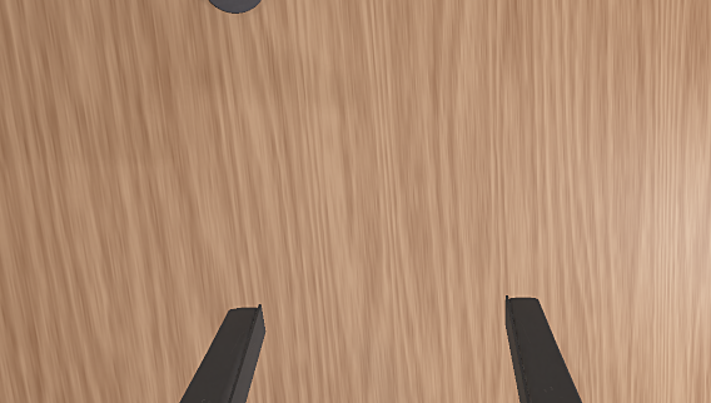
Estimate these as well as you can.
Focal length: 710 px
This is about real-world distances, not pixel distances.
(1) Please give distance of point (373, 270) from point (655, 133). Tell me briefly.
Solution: My estimate is 120 mm.
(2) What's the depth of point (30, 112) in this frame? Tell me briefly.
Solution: The depth is 201 mm.
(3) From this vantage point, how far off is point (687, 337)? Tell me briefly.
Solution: Somewhere near 288 mm.
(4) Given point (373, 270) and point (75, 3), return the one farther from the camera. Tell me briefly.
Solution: Point (373, 270).
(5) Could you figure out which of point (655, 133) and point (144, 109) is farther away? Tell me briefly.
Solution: Point (655, 133), it's more distant.
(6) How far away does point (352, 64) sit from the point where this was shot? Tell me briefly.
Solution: Approximately 223 mm.
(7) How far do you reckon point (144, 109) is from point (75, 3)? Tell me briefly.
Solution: Approximately 33 mm.
